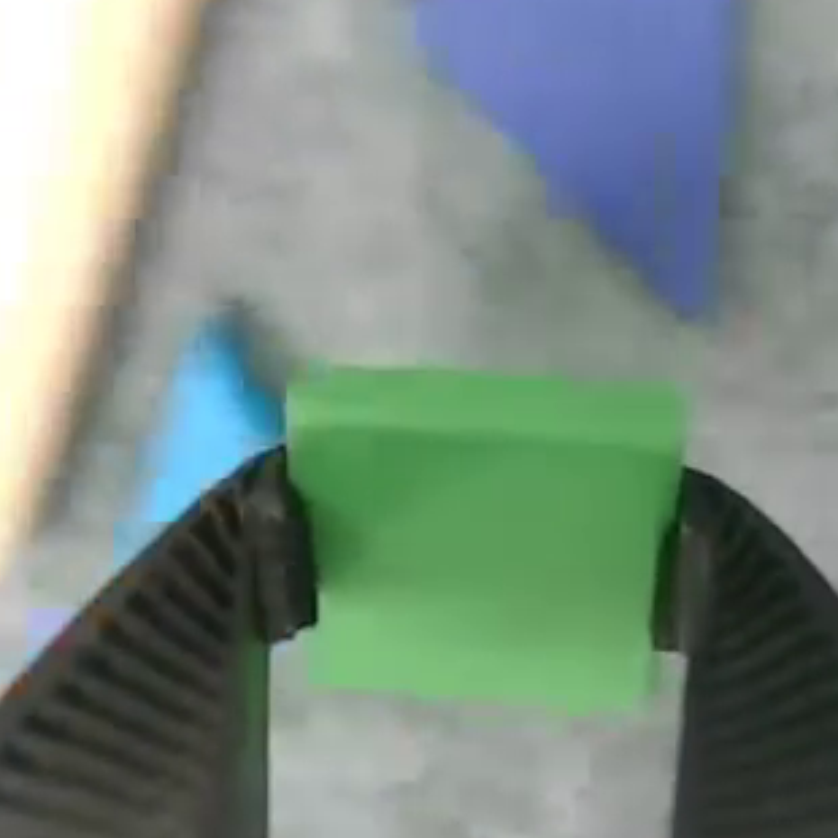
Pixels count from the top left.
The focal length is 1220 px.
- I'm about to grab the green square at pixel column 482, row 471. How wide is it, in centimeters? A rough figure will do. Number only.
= 4
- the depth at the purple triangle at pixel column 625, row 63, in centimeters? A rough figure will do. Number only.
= 13
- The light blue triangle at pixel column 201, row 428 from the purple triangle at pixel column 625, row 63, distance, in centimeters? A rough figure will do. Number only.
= 6
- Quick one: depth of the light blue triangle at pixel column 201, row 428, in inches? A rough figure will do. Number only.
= 6
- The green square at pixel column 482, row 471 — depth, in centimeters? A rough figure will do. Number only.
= 12
